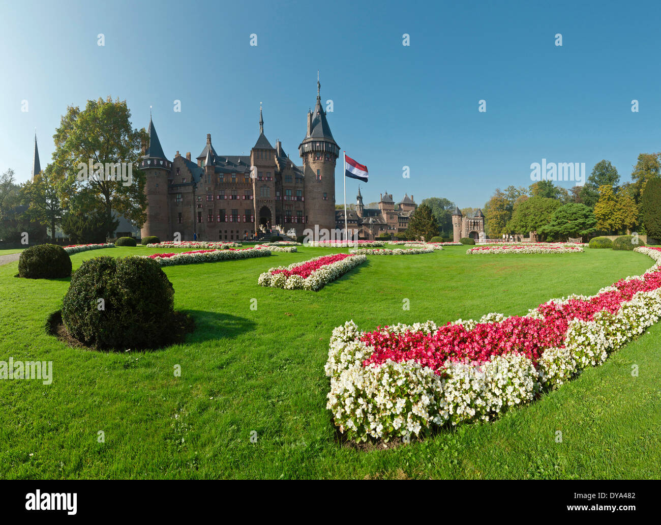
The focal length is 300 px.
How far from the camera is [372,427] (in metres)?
3.56

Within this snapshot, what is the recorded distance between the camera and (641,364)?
502cm

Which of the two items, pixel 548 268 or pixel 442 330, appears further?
pixel 548 268

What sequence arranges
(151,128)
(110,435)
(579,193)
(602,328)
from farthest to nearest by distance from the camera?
(579,193) > (151,128) > (602,328) > (110,435)

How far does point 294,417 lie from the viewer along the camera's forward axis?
13.3 ft

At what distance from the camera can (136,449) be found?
343cm

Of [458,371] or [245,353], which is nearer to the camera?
[458,371]

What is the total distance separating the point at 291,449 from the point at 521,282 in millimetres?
13988

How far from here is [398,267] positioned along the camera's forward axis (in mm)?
18312

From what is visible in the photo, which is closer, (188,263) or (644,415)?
(644,415)

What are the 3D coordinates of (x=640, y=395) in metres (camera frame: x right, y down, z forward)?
(4.22, 1.80, 4.11)

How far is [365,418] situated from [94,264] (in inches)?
257

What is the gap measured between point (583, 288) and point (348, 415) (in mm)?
12234

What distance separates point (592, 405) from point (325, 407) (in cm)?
352

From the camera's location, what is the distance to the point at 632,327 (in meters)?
6.40

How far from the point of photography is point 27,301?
823 cm

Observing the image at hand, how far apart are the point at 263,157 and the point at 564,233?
190 feet

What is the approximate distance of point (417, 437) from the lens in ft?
12.0

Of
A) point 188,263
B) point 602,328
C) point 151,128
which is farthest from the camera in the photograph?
point 151,128

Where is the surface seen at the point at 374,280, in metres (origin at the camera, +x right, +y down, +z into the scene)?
(2.08, 0.82, 14.17)

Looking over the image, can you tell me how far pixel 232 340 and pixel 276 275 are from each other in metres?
4.87

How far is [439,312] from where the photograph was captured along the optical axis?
898 centimetres
